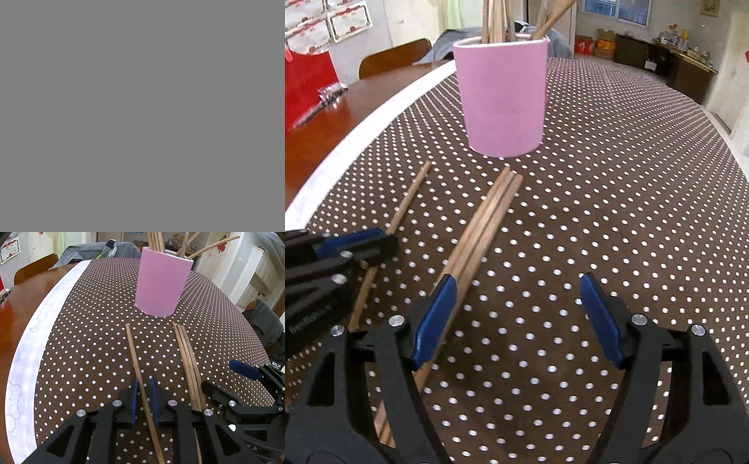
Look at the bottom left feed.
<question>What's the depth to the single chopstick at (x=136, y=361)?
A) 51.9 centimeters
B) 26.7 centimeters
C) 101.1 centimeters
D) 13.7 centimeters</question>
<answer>D) 13.7 centimeters</answer>
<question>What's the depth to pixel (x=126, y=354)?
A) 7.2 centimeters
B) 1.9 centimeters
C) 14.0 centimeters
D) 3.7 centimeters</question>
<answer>C) 14.0 centimeters</answer>
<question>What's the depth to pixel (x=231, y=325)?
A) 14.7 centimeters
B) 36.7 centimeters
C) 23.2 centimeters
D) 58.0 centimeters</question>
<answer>C) 23.2 centimeters</answer>
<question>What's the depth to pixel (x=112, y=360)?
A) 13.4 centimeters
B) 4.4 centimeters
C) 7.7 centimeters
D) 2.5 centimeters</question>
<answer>A) 13.4 centimeters</answer>
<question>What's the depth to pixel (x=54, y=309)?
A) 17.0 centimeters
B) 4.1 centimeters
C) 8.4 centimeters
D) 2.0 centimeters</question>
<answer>A) 17.0 centimeters</answer>
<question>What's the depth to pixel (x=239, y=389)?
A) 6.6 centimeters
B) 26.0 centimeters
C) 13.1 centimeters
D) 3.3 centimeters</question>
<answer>C) 13.1 centimeters</answer>
